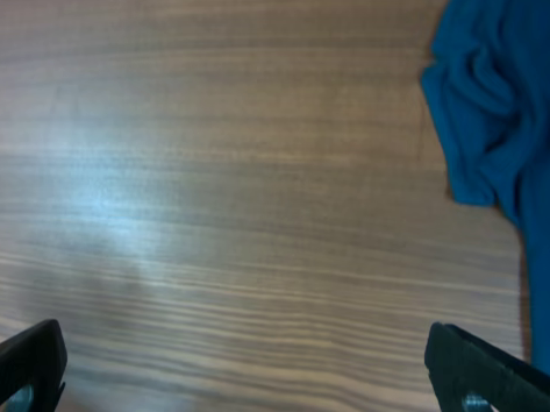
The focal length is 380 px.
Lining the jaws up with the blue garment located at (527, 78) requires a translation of 272 millimeters to the right and 28 millimeters up.
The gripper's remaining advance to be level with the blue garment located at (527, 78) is 321 millimeters.
